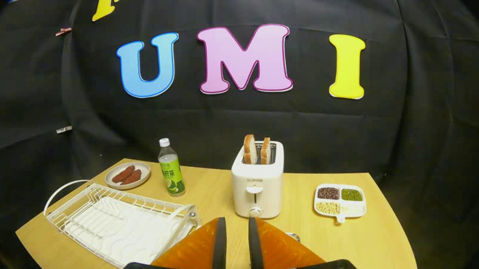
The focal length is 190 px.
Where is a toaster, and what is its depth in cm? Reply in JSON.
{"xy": [256, 178], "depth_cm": 41.2}
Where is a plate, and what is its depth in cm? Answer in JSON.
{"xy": [140, 166], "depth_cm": 74.3}
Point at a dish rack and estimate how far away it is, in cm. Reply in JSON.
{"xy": [127, 225], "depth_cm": 42.0}
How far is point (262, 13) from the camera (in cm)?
57.0
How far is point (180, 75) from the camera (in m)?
0.69
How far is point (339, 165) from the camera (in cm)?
77.1
